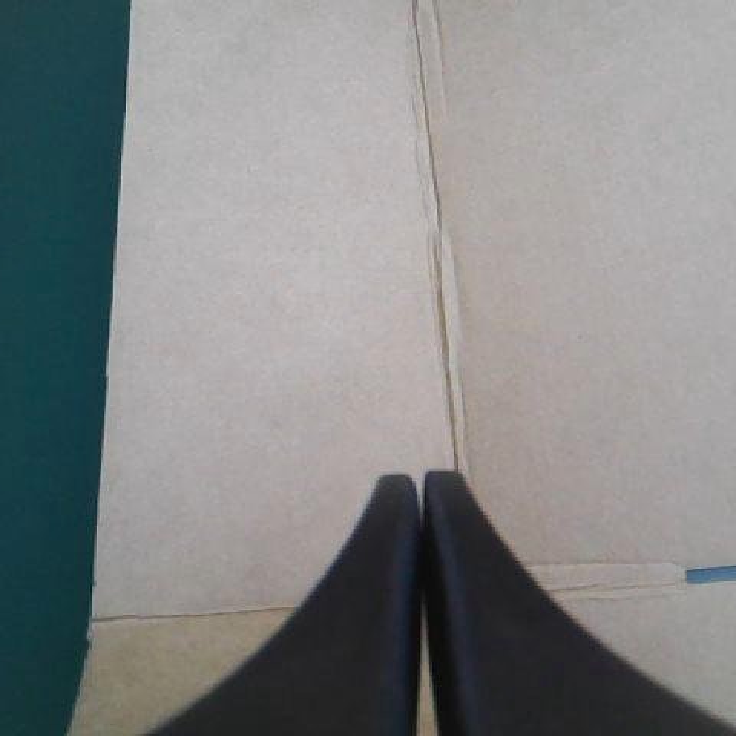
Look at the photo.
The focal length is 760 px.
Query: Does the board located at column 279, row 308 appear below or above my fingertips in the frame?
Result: above
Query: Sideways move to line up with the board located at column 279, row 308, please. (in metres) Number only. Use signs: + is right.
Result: -0.05
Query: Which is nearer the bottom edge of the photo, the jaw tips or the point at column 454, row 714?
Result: the point at column 454, row 714
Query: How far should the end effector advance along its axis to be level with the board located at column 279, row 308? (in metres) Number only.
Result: 0.15
